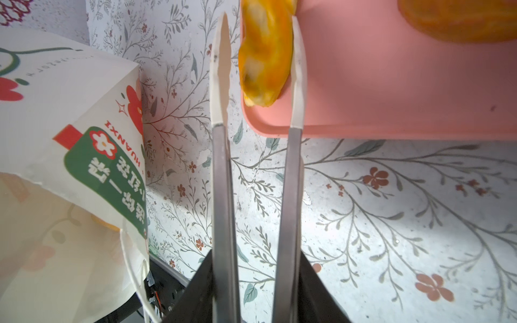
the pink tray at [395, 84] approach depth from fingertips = 64mm
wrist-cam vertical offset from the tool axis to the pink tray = up by 74mm
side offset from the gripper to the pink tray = right by 93mm
